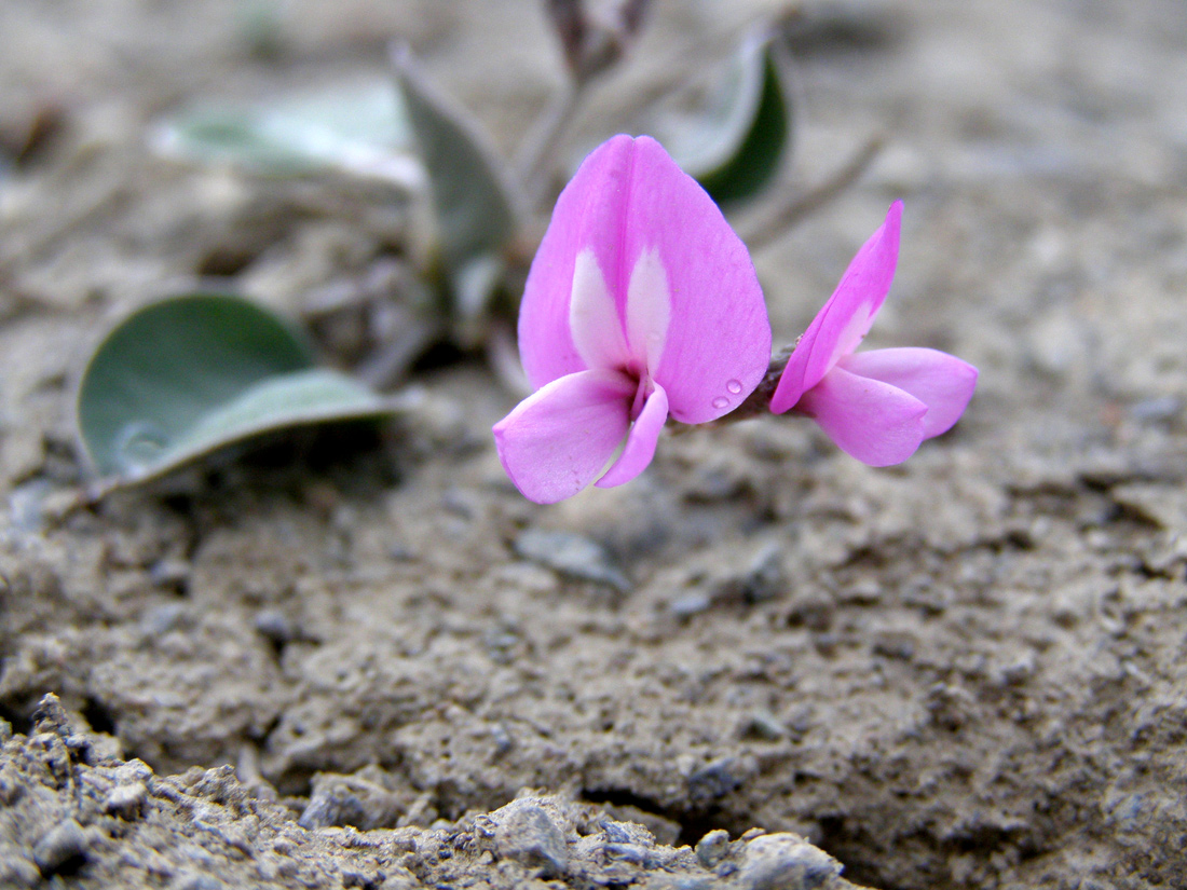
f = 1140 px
Give me the depth of the stone fragment at (530, 837). Report lengths in m. Roughly is fine.

0.04 m.

How far does the pink flower at (629, 324) lie from the point of view of this shot, in m? Roughly is fine.

0.04 m.

What is the depth value of the small pebble at (571, 557), in m? Roughly is fine.

0.06 m.

What is the Euclidean distance between the green leaf at (203, 386) and the pink flower at (629, 324), in m? Roughly is fine.

0.03 m.

I need the actual distance from the small pebble at (571, 557) to the stone fragment at (530, 837), not the on-screen one. Report lengths in m. Roughly is fine.

0.02 m.

